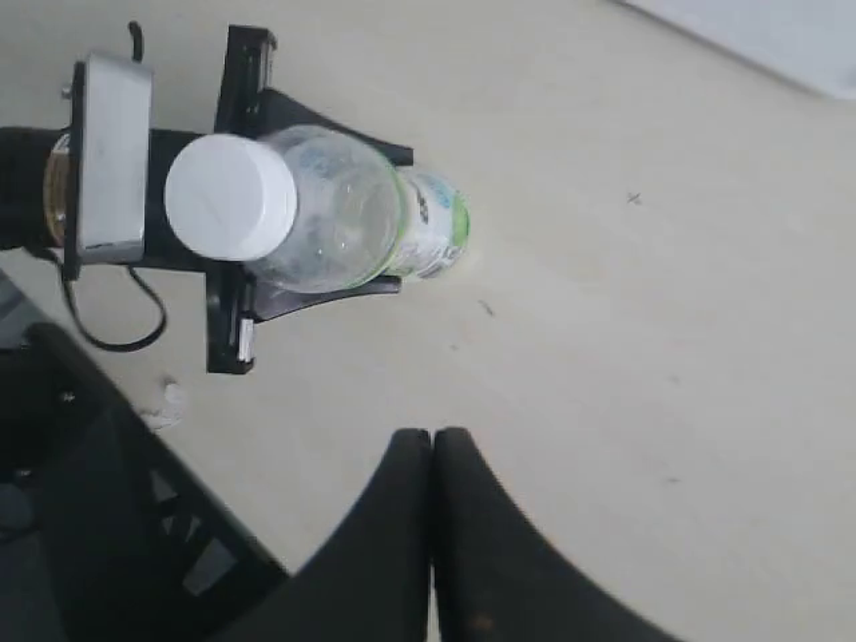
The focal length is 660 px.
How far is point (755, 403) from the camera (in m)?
0.34
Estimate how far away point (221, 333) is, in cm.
32.2
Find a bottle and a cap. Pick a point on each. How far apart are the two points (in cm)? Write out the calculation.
Bottle: at (301, 203), depth ~ 22.9 cm
Cap: at (230, 197), depth ~ 20.8 cm
Difference in the image plane ~ 1.8 cm
Depth difference = 22.9 - 20.8 = 2.1 cm
Straight-line distance = sqrt(difference in the image plane**2 + depth difference**2) = sqrt(1.8**2 + 2.1**2) = 2.8 cm
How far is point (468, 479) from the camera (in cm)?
9.6
